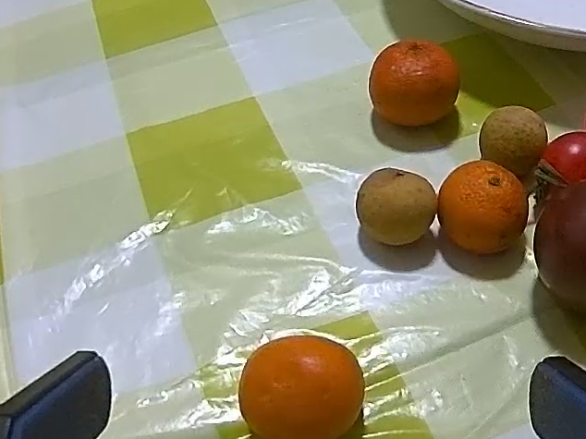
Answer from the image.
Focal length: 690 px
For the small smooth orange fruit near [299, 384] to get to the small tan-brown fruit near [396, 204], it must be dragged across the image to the right.
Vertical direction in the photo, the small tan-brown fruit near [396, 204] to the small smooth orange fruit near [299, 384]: down.
